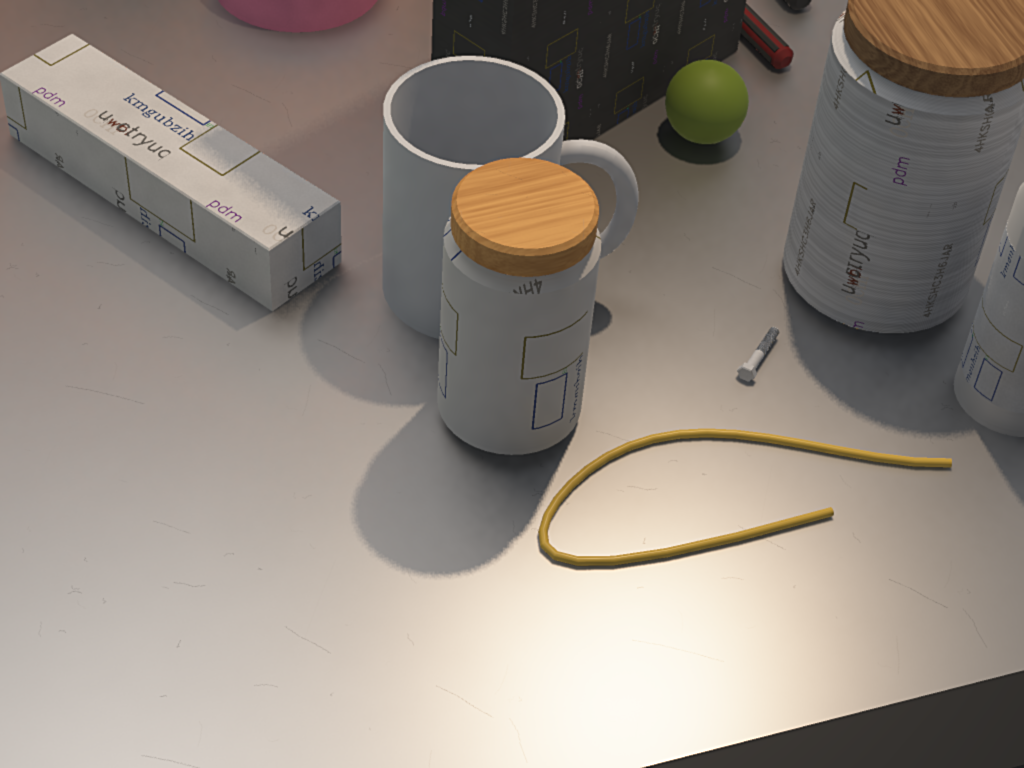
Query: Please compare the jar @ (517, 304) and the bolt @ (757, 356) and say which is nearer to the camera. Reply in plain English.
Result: Should be the jar.
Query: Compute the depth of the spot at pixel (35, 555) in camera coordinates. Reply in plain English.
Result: Depth: 734 millimeters.
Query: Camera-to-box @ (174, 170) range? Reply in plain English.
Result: Its depth is about 843 millimeters.
